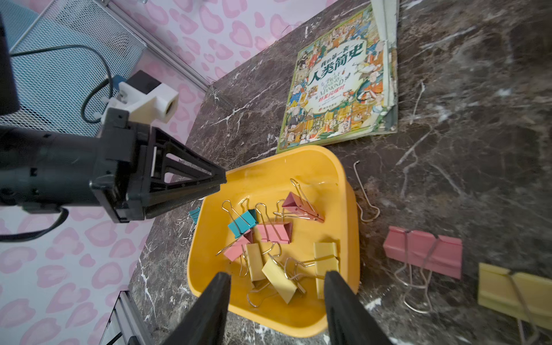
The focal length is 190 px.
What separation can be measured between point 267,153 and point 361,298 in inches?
9.97

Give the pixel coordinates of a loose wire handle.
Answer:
(367,201)

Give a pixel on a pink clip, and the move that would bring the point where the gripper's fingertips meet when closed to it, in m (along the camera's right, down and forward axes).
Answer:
(422, 251), offset (0.119, 0.008, 0.060)

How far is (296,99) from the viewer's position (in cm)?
36.2

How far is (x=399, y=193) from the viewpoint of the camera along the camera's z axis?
198mm

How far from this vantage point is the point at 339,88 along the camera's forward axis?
0.967 ft

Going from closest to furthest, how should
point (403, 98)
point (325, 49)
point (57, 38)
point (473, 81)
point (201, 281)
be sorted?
1. point (473, 81)
2. point (403, 98)
3. point (201, 281)
4. point (325, 49)
5. point (57, 38)

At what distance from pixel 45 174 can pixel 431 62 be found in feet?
1.251

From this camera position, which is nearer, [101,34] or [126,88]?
[126,88]

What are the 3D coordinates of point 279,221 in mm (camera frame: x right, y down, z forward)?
(9, 66, 284)

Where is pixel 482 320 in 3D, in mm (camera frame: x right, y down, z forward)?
(148, 97, 136)

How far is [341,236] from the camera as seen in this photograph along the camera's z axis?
15.4 centimetres

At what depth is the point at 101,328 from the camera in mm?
568

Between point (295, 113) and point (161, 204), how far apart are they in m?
0.253

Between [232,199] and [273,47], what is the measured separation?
1.314 feet

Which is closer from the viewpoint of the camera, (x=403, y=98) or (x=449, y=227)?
(x=449, y=227)

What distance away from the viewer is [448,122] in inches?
7.56

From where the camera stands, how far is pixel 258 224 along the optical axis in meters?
0.282

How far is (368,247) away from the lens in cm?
19.9

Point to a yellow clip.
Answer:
[514, 289]
